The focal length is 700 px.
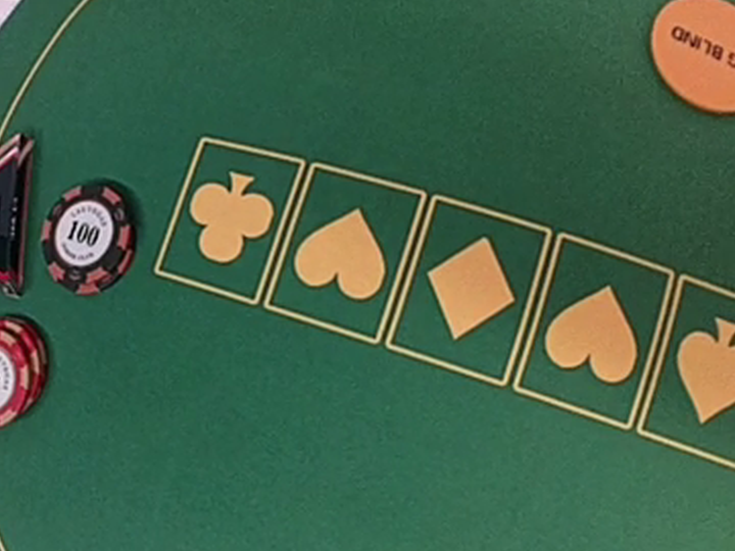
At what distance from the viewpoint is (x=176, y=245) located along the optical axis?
0.838 ft

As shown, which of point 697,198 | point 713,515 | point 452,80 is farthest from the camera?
point 452,80

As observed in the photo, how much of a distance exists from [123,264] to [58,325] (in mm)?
38

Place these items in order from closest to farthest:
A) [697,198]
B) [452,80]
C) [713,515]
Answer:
[713,515] < [697,198] < [452,80]

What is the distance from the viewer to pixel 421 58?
0.838 ft

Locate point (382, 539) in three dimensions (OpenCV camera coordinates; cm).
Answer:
(0.7, 8.8, 22.5)

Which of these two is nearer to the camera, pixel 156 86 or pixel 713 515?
pixel 713 515

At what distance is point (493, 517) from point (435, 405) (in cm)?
4.2

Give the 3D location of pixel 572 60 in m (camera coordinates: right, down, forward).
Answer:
(0.077, -0.080, 0.247)

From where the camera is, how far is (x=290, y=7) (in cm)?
26.8

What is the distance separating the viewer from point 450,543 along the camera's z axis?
0.22m

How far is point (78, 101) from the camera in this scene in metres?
0.28

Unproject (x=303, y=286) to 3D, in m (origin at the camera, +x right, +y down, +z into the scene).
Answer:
(-0.022, 0.004, 0.245)

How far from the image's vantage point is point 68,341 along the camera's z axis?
0.836 ft

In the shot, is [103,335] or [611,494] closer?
[611,494]

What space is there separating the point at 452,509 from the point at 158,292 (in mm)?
131

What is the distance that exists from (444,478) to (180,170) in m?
0.15

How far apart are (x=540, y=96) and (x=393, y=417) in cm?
12.5

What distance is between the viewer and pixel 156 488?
239 millimetres

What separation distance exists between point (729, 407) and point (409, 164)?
14.0cm

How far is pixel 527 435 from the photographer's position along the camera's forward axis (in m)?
0.23

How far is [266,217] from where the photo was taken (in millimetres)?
252

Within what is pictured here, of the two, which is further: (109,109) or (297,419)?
(109,109)
